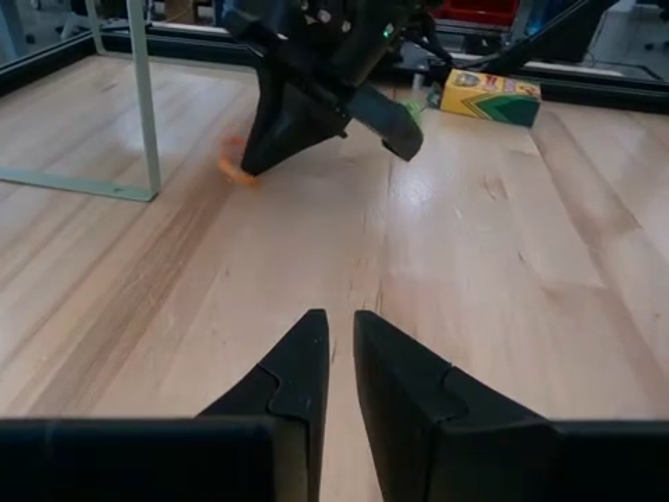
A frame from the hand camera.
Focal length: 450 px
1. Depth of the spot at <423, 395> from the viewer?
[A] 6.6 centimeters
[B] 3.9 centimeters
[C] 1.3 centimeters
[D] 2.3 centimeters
A
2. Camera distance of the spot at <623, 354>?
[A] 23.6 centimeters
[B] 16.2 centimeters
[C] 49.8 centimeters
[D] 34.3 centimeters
A
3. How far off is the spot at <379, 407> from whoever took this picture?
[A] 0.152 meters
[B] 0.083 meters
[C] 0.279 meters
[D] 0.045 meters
B
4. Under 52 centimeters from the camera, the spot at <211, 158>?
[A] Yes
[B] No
A
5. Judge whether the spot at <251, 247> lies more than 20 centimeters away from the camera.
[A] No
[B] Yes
B
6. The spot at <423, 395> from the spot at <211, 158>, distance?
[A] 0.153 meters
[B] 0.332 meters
B
